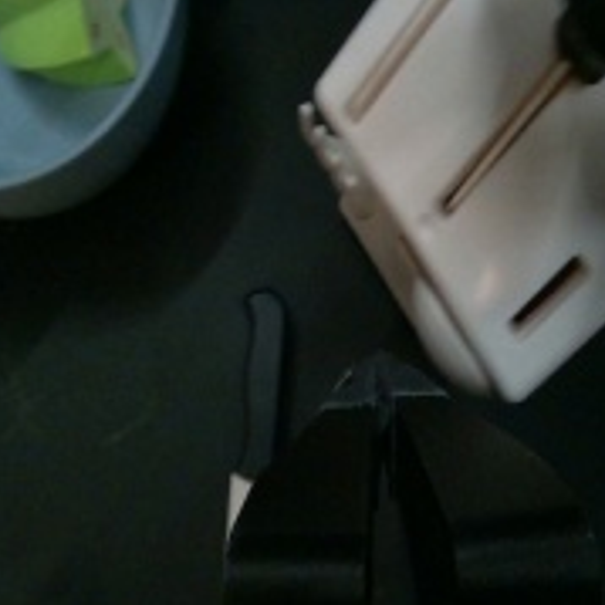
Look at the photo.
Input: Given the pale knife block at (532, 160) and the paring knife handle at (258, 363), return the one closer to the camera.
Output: The pale knife block, by the look of it.
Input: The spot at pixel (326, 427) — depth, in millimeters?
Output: 103 millimeters or so.
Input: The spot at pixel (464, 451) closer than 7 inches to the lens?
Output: yes
